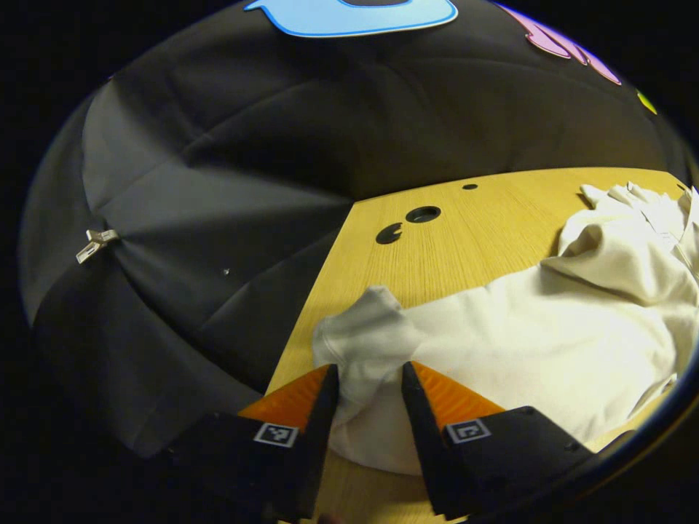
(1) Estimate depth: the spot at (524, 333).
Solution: Approximately 11.9cm.
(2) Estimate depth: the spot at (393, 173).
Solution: Approximately 38.6cm.
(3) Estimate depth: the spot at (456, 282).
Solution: Approximately 20.0cm.
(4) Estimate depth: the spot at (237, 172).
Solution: Approximately 36.6cm.
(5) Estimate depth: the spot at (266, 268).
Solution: Approximately 45.6cm.
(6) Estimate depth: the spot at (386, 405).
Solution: Approximately 11.5cm.
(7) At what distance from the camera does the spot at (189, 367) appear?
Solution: Approximately 35.9cm.
